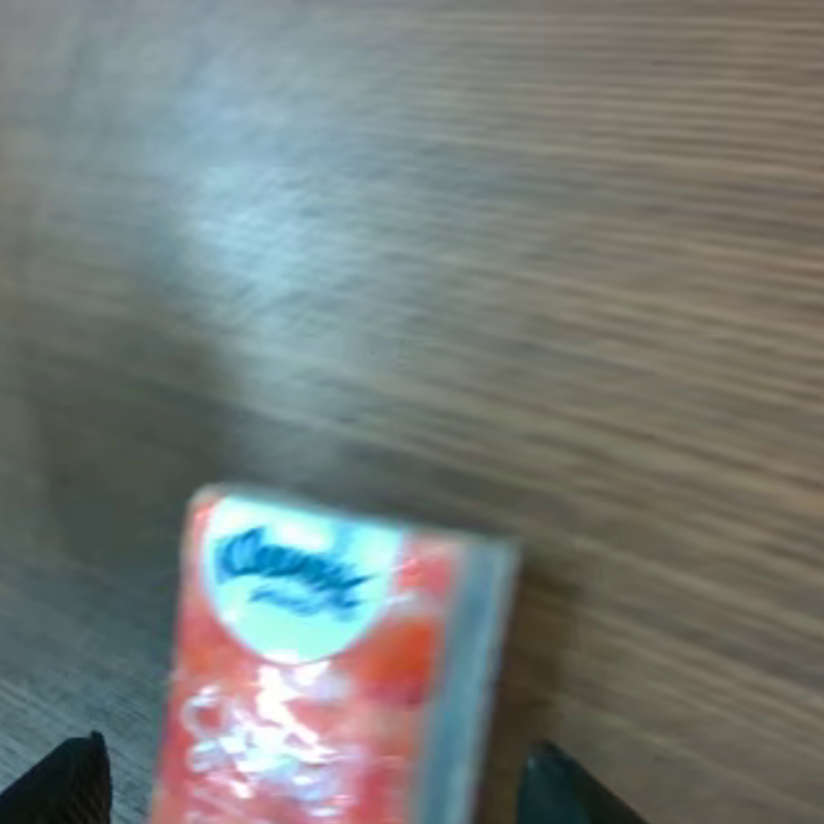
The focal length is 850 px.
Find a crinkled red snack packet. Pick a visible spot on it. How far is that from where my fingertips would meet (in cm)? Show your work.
Where the fingertips would meet: pixel (309, 780), depth ≈ 9.5 cm
Crinkled red snack packet: pixel (338, 602), depth ≈ 13.5 cm
Forward = object depth - fingertip depth = 13.5 - 9.5 = 4.0 cm
Right of the fingertips ≈ 0.5 cm
Down from the fingertips ≈ -1.4 cm
Distance = √(forward² + right² + down²) = √(4.0² + 0.5² + (-1.4)²) = 4.3 cm
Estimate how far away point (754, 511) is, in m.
0.14
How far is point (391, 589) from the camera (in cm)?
13.2
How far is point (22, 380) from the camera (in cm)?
21.1
